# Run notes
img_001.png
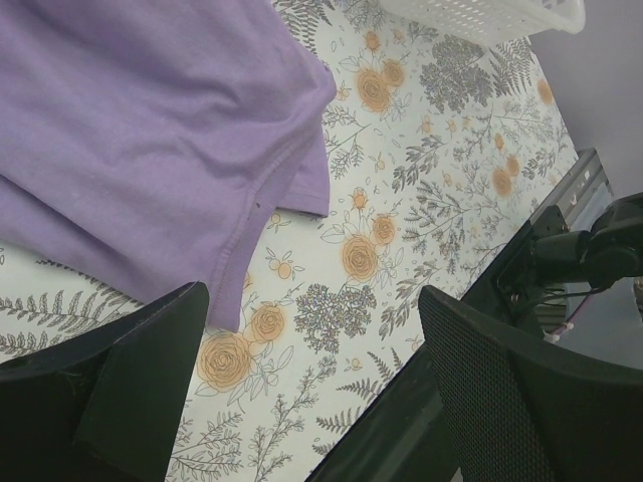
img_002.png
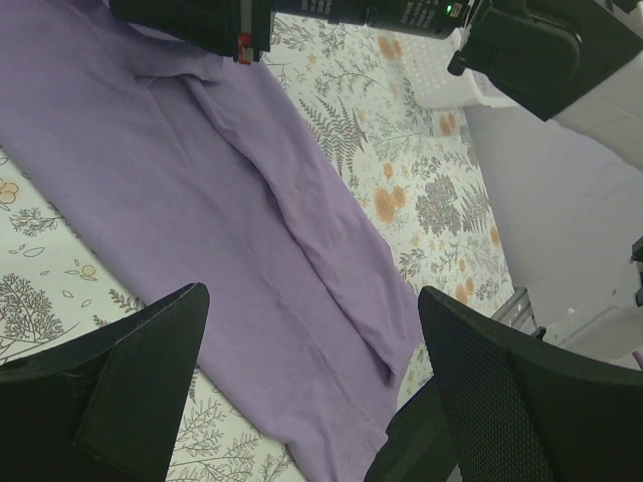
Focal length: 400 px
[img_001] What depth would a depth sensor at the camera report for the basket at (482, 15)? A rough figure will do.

about 416 mm

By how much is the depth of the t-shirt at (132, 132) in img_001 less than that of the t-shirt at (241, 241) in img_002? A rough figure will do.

115 mm

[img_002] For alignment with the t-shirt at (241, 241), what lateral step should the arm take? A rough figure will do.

left: 63 mm

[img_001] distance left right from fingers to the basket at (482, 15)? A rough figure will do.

right: 180 mm

